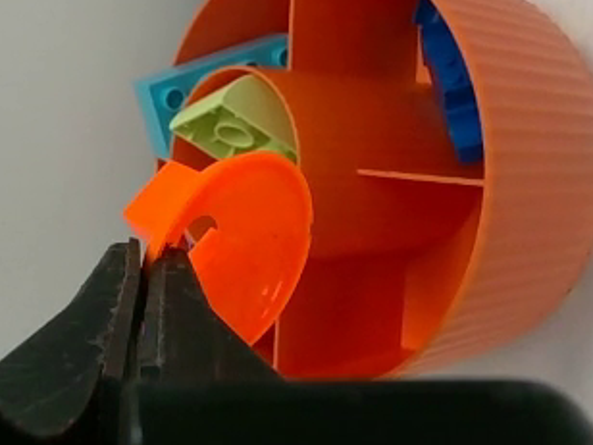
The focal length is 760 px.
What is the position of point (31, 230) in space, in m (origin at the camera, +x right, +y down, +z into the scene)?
(-0.142, 0.005, 0.391)

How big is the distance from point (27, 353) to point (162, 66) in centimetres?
36.2

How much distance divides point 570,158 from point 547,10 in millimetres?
83

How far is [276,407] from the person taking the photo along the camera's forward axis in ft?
0.11

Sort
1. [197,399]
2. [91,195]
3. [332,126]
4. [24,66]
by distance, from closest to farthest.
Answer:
[197,399] → [332,126] → [24,66] → [91,195]

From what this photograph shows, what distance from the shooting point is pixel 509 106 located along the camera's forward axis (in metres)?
0.21

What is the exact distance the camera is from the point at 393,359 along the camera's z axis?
28.2 cm

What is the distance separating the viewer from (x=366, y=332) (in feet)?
0.93

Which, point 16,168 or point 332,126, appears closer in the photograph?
point 332,126

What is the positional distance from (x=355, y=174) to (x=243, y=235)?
0.08 metres

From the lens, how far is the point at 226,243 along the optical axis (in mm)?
154

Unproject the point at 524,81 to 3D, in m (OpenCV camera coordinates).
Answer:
(0.062, -0.039, 0.216)

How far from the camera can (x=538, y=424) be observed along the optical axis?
0.04 meters

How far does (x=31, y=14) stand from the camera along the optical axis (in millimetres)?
374

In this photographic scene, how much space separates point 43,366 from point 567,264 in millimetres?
195

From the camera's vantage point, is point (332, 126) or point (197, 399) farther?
point (332, 126)

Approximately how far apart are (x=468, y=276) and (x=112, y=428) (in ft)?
0.45

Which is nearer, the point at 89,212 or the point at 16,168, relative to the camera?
the point at 16,168

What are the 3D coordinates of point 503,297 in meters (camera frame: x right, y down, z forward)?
(0.057, 0.021, 0.225)

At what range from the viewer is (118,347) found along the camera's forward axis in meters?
0.10

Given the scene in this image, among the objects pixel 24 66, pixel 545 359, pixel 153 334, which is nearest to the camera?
pixel 153 334

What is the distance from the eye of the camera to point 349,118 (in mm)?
232

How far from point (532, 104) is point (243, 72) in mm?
82
